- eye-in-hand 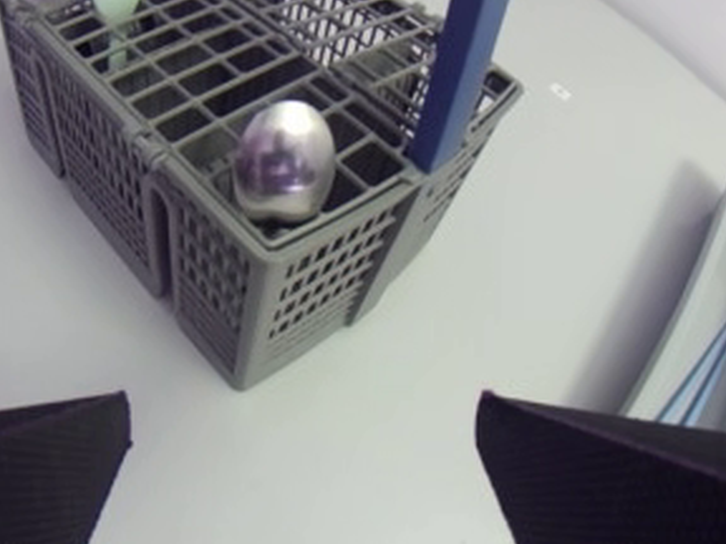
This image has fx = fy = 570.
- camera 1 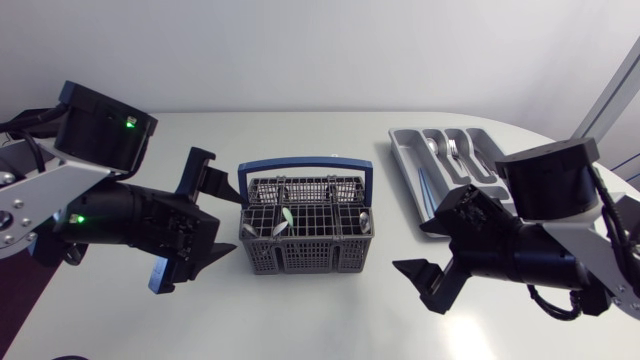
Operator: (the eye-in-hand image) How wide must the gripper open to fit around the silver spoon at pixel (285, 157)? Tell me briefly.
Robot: Just about 2.8cm.
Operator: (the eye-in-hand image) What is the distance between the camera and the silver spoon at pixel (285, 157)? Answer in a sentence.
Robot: It's roughly 15.0cm from the lens.
